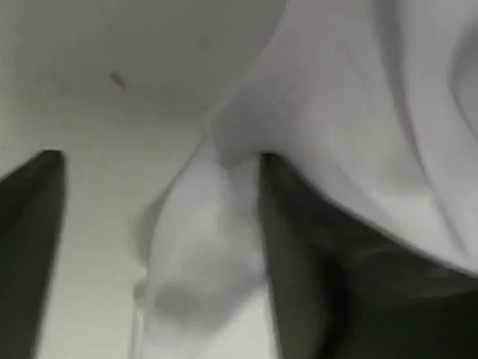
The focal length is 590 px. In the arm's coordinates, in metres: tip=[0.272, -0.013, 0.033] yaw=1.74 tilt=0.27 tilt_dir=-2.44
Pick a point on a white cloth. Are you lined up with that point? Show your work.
White cloth: pixel (207, 249)
Going straight down, the gripper lands at: (173, 105)
Error right in the image: about 0.011 m
Error up in the image: about -0.066 m
Image right, in the arm's axes = (cos(yaw), sin(yaw)) = (cos(1.74), sin(1.74)) = (-0.168, 0.986)
Image up, in the arm's axes = (-sin(yaw), cos(yaw)) = (-0.986, -0.168)
Move = error right * image right + error up * image up = 0.011 * (-0.168, 0.986) + (-0.066) * (-0.986, -0.168) = (0.063, 0.022) m
Goal = tip + move = (0.272, -0.013) + (0.063, 0.022) = (0.335, 0.009) m
Length of the move = sqrt(0.063^2 + 0.022^2) = 0.067 m
Lined up (within 0.02 m)? 0.067 >= 0.02, so no
